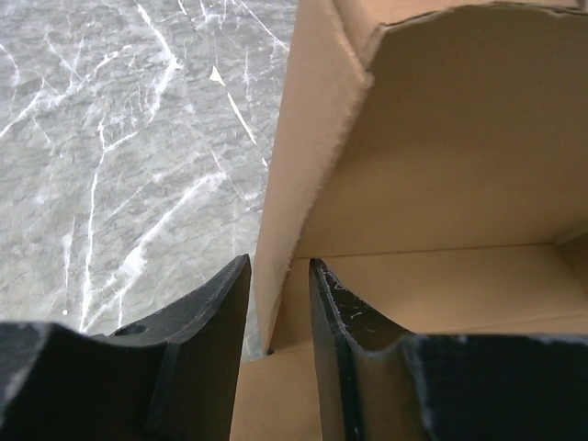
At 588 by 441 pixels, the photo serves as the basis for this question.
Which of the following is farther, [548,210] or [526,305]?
[526,305]

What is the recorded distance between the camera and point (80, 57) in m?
0.31

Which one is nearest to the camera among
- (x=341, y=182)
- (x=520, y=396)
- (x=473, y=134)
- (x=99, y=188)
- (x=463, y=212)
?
(x=520, y=396)

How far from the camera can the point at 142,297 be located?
0.22 meters

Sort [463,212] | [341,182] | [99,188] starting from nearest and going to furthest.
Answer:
[341,182] → [463,212] → [99,188]

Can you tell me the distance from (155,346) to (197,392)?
0.090 ft

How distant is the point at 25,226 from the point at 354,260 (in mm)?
216

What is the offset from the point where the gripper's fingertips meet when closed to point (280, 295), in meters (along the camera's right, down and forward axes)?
(0.001, 0.013, 0.003)

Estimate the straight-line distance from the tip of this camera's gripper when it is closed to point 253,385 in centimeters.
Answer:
9.3

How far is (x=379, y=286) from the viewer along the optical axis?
24.5 centimetres

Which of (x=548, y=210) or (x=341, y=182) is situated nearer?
(x=341, y=182)

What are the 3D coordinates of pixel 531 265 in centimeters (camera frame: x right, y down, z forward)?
(18.2, 3.3, 27.2)

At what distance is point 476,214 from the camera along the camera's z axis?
0.685 ft

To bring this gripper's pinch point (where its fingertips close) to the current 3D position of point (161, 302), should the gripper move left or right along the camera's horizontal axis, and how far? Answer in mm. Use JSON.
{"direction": "left", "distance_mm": 74}

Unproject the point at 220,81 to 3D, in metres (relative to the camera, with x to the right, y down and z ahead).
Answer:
(-0.066, -0.129, 0.325)

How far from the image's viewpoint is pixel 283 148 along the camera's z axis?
125 mm

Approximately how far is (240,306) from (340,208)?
75mm

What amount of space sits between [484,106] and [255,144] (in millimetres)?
207

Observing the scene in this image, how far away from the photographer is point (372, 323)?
0.268 feet

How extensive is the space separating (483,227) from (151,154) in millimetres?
241

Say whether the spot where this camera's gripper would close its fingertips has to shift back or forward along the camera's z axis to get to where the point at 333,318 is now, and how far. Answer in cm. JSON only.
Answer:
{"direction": "back", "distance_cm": 6.3}

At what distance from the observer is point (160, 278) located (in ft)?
0.74

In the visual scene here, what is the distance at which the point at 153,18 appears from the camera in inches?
13.87

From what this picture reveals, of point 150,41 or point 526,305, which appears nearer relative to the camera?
point 526,305

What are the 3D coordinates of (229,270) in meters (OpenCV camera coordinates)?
(-0.022, 0.017, 0.126)

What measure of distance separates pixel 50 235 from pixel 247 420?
0.543 ft

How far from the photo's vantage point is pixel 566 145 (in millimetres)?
145
